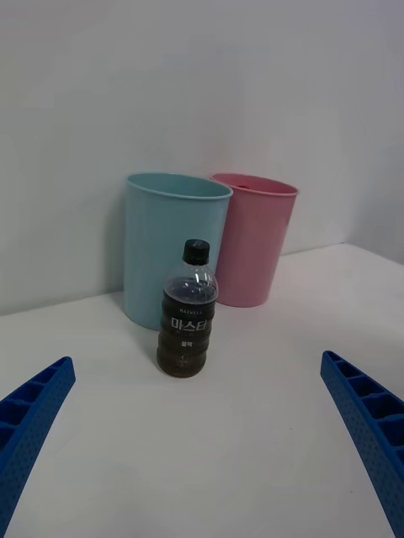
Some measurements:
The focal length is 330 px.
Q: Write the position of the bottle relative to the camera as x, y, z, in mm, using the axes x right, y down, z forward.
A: (-13, 32, 392)
